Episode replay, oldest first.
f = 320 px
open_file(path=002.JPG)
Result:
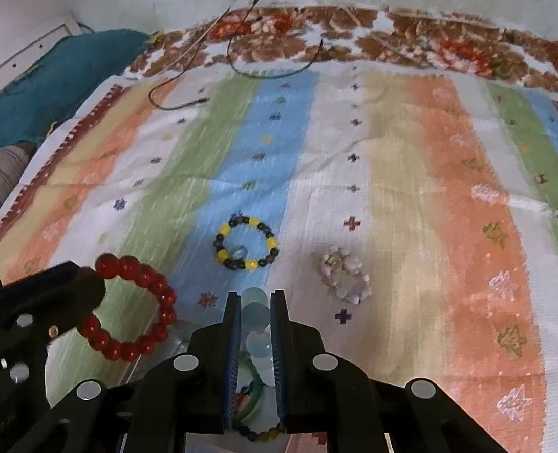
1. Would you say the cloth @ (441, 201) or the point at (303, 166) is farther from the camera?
point at (303, 166)
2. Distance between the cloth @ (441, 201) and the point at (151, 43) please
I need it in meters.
1.001
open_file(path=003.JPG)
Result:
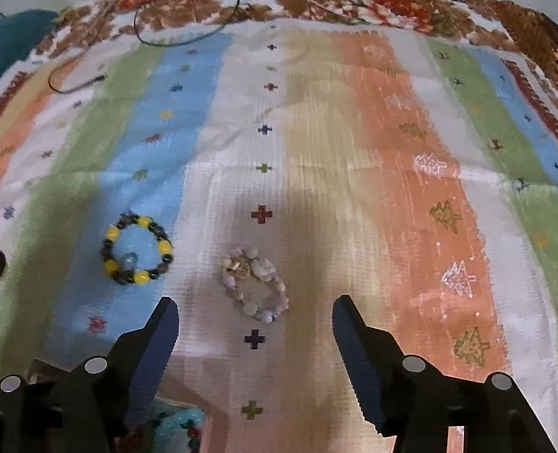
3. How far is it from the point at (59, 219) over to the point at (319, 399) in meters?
0.323
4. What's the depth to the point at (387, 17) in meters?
0.558
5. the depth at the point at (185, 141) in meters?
0.353
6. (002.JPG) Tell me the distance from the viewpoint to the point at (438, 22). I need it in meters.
0.668
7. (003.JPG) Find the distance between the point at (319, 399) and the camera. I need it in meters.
0.204
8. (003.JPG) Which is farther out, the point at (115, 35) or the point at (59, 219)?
point at (115, 35)
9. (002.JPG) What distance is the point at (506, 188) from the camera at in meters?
0.366
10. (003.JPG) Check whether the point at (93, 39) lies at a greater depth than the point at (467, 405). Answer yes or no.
Yes
